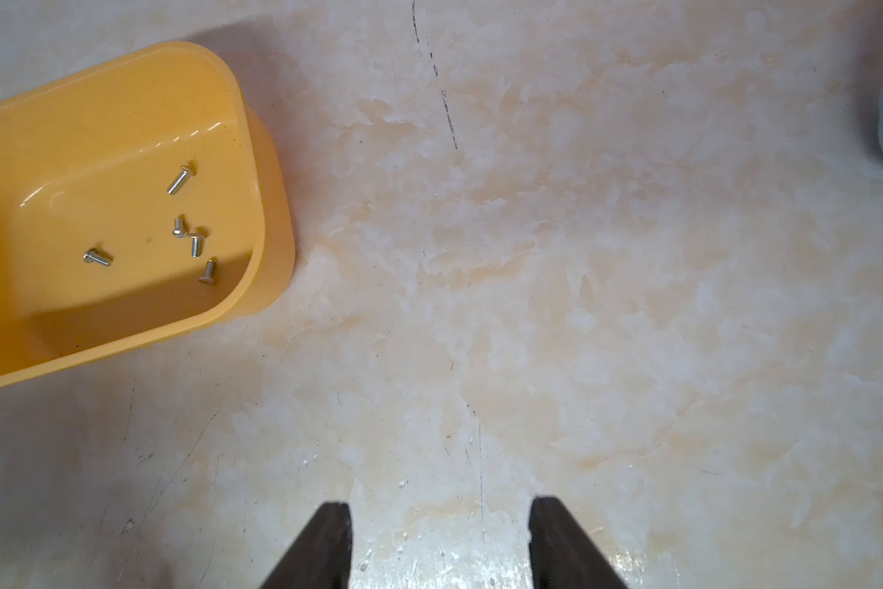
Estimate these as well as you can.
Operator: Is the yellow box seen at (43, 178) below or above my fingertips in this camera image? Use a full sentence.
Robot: In the camera image, the yellow box seen at (43, 178) is above the fingertips.
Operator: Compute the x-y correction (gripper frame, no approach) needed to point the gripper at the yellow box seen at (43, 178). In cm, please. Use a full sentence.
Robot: Move the gripper 30.4 centimeters to the left and 3.1 centimeters up.
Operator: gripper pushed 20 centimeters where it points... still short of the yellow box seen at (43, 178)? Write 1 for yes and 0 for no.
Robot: 1
